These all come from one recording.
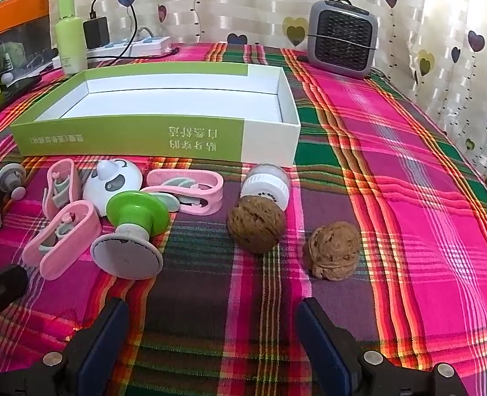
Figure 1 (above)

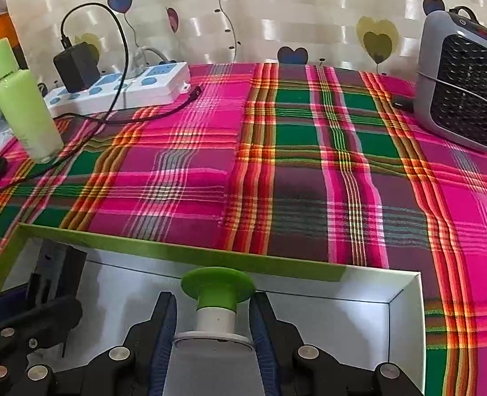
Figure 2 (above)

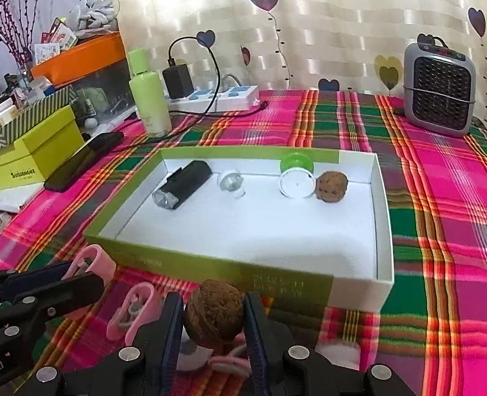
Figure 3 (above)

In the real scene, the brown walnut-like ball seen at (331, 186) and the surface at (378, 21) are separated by forty-four centimetres, point to point.
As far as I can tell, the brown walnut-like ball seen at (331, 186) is twenty-three centimetres from the camera.
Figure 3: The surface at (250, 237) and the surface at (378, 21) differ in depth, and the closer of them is the surface at (250, 237).
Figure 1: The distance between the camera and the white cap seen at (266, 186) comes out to fifteen centimetres.
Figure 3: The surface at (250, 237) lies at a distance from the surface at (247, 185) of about seven centimetres.
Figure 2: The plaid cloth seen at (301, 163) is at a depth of twenty-one centimetres.
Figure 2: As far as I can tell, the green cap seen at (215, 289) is eleven centimetres from the camera.
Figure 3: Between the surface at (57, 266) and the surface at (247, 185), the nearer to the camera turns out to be the surface at (57, 266).
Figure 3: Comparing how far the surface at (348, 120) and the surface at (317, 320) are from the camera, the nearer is the surface at (317, 320).
